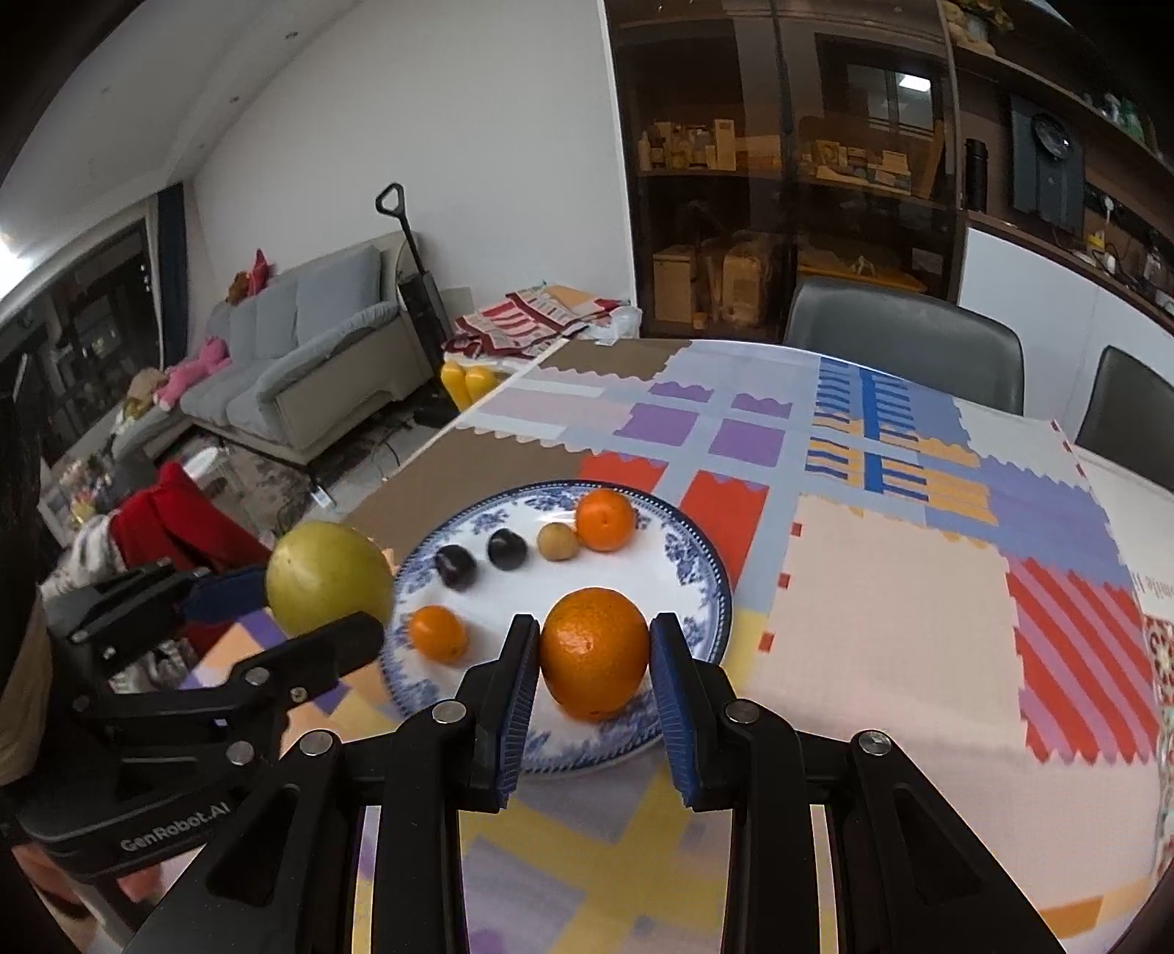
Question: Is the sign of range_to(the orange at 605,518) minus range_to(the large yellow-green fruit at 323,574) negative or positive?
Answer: Positive

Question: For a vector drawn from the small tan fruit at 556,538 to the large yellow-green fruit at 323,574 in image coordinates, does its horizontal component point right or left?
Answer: Left

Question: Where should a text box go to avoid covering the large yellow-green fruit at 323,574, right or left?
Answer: Right

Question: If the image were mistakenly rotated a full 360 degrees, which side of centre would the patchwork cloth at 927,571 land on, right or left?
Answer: Right

